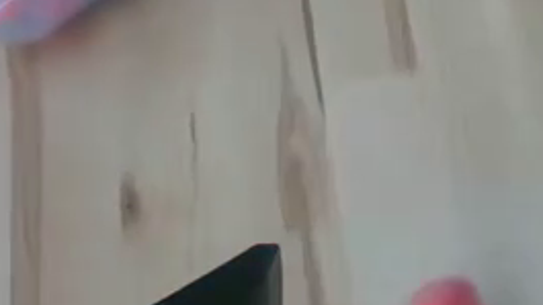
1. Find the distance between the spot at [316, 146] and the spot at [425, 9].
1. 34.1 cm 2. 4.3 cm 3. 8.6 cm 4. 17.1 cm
3
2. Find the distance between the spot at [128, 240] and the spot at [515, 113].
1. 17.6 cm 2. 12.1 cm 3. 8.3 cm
1
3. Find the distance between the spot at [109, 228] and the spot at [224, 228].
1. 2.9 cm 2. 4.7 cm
2
